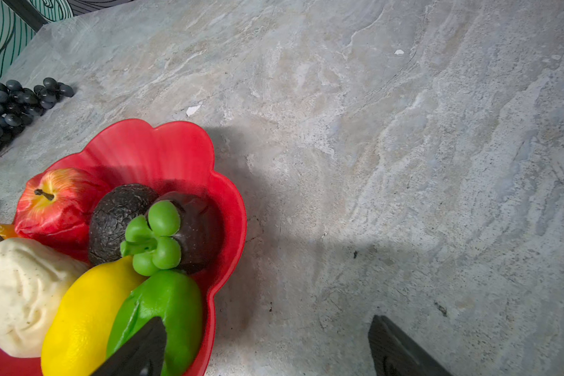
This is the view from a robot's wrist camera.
If only the yellow lemon at (74, 347) can be moved, which way, right or left, should it go in the camera image to line up with the gripper?
Answer:
Right
To nudge the yellow lemon at (74, 347) with the gripper, which way should the gripper head, left or right, from the camera's view?
Answer:
Left
